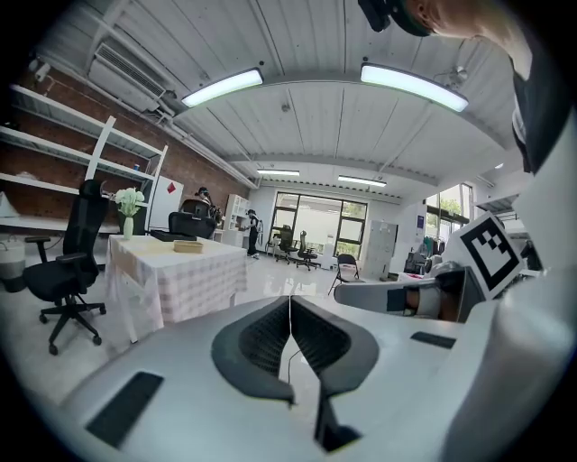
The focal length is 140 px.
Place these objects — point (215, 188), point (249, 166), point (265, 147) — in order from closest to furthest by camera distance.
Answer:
1. point (265, 147)
2. point (215, 188)
3. point (249, 166)

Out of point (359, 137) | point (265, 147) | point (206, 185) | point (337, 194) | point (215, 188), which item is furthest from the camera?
point (337, 194)

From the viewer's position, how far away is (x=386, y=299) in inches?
3.81

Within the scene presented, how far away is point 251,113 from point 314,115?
105.3 centimetres

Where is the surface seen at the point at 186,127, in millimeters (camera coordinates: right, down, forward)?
(-2281, -2292, 2190)

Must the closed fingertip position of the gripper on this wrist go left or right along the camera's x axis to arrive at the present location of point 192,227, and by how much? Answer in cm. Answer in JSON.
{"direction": "left", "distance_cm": 100.6}

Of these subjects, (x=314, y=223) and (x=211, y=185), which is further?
(x=314, y=223)

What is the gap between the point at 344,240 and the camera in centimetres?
457.8

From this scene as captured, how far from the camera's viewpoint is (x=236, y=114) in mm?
1898

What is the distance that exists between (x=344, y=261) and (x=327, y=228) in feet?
8.214

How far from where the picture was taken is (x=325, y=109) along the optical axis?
160.9 centimetres

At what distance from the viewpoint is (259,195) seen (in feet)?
16.772

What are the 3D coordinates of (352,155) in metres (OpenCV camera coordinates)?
(1.400, -1.627, 2.609)

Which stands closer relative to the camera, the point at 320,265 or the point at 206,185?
the point at 206,185

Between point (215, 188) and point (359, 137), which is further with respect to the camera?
point (215, 188)

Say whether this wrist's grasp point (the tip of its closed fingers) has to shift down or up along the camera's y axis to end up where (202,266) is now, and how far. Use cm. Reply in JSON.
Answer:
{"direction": "down", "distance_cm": 13.3}

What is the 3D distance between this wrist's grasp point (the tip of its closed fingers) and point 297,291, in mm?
2453

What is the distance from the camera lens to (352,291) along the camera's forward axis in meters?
0.123

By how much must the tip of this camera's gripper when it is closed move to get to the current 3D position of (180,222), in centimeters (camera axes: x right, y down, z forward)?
(-107.7, -12.7, 104.2)

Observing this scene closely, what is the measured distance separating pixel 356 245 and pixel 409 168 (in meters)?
2.956

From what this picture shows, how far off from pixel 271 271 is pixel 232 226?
6.787 feet

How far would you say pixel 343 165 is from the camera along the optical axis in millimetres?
2763

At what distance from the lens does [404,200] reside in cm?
395.6

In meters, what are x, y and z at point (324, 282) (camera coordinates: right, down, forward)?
(0.829, 1.223, 2.963)

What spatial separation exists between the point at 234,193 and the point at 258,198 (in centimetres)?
94.7

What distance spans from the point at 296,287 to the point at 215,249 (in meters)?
2.002

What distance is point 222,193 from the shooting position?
3891 mm
